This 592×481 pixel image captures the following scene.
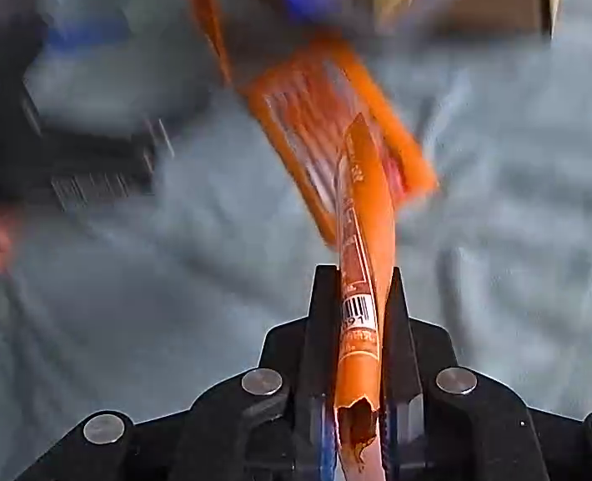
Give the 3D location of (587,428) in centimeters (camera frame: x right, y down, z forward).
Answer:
(4.4, 3.1, 6.8)

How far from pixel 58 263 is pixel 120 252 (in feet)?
0.22

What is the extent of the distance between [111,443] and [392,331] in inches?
2.08

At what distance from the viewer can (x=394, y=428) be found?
3.02 inches

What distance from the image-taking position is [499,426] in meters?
0.07

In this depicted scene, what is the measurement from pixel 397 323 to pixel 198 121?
0.21 m

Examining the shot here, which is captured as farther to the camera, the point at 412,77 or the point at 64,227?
the point at 64,227

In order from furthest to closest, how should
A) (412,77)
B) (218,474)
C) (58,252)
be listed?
(58,252)
(412,77)
(218,474)

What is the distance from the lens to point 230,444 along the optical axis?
2.81 inches

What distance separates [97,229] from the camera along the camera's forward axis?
292 millimetres

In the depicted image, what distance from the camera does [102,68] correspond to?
398mm

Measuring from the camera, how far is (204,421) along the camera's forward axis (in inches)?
2.99

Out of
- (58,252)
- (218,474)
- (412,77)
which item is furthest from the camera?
(58,252)

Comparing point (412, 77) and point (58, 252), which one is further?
point (58, 252)

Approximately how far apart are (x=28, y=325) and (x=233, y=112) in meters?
0.19

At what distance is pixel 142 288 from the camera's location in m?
0.24

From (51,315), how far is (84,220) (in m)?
0.06

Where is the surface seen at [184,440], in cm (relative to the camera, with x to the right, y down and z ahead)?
(-1.7, 3.0, 7.2)

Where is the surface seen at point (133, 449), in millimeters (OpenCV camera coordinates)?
(-26, 34, 76)

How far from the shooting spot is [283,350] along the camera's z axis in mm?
96

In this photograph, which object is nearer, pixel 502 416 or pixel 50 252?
pixel 502 416

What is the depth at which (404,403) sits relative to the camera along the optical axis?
0.258ft

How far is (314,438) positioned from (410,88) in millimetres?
166
